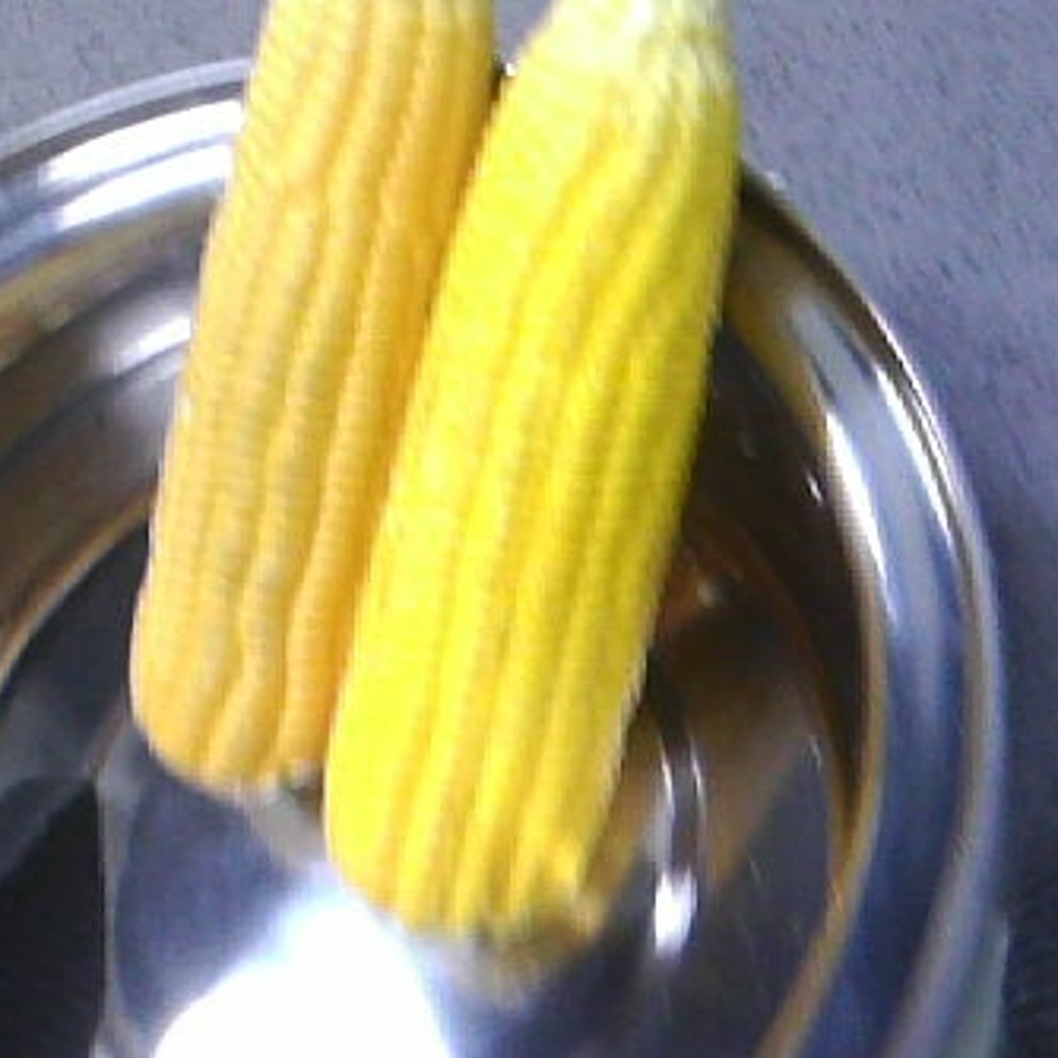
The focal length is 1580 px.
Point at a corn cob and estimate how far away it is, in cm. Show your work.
Position in the image: (369, 99)
Edges: (207, 259), (421, 314)
Size in pixels = sqrt((421 - 207)**2 + (314 - 259)**2) = 221 px
Physical size ~ 3.7 cm
Distance from the camera = focal length * physical size / size in pixels = 1580 * 3.7 / 221 = 26.5 cm
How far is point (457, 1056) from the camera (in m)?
0.295
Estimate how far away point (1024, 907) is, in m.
0.118
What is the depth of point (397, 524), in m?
0.257
